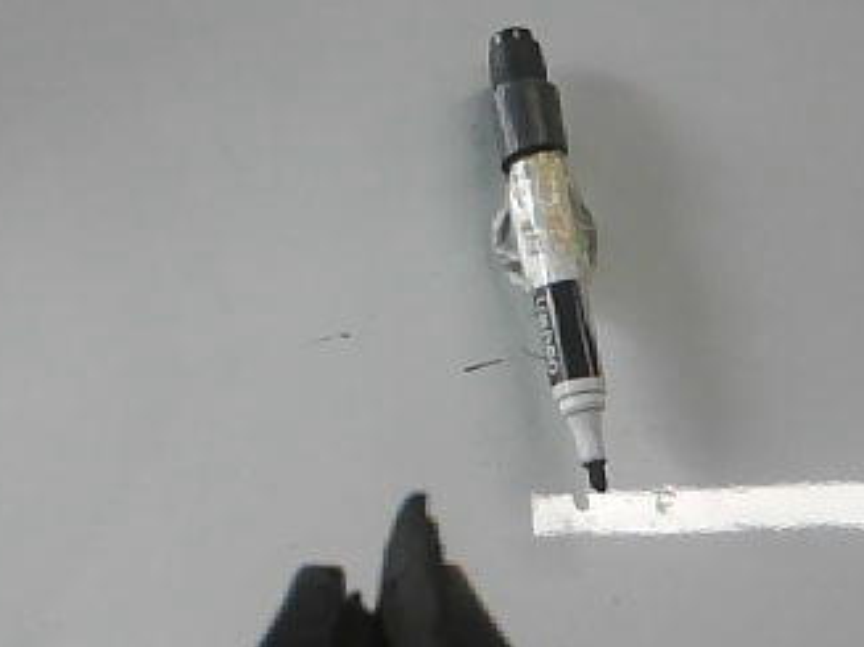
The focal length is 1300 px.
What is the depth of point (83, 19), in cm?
40.3
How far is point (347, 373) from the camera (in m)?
0.380
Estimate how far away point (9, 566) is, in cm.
37.1
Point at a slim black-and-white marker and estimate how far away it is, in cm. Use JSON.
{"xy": [548, 262], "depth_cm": 35.8}
